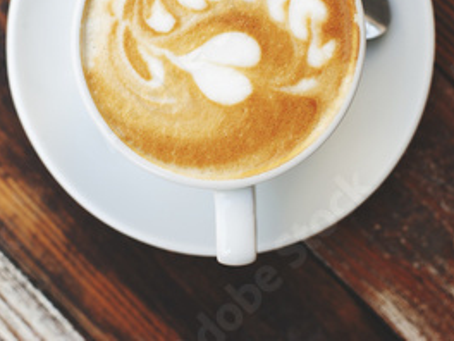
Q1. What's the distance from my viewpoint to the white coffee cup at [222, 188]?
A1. 13.2 in

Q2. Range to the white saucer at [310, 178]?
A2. 14.9 in

